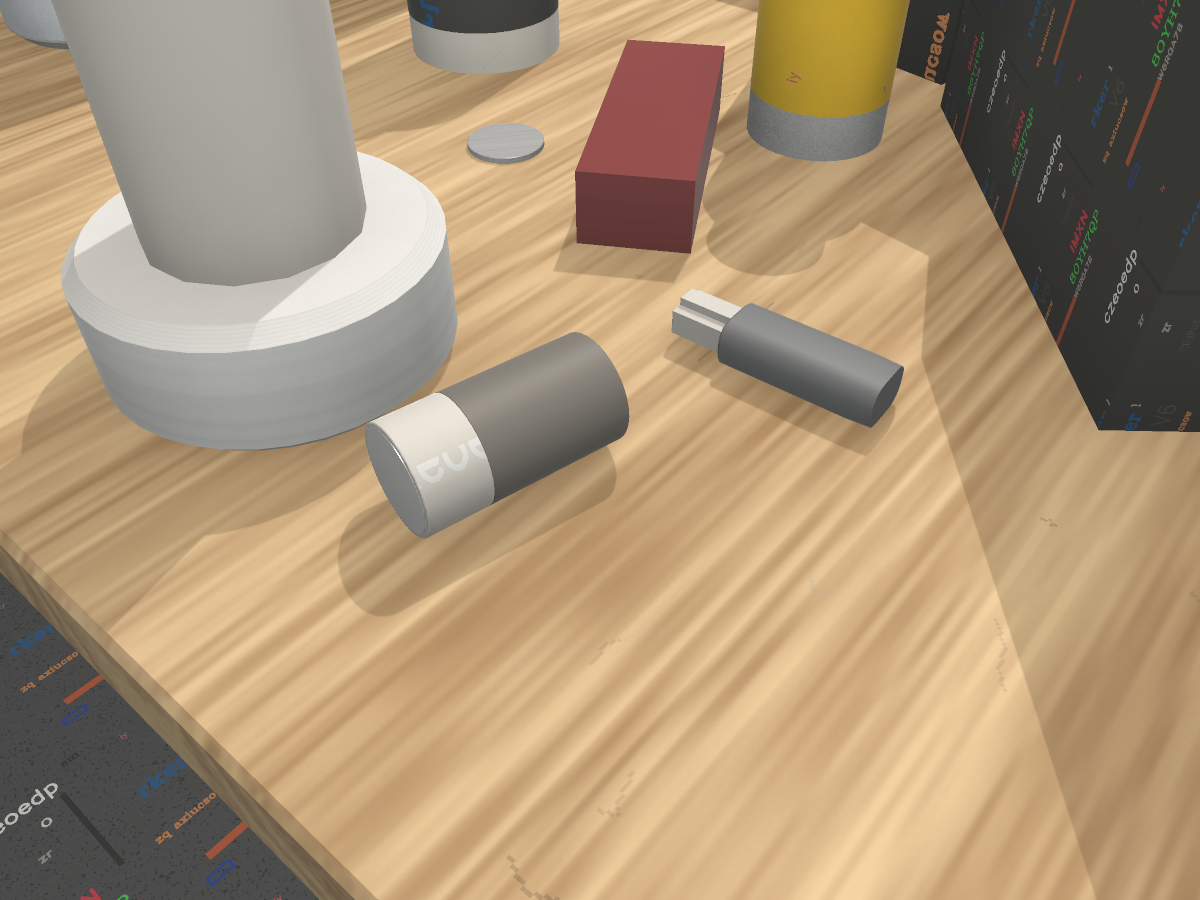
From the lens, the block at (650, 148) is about 28.5 centimeters away.
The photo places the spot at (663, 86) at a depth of 31.5 centimeters.
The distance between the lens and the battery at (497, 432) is 19.9 centimeters.
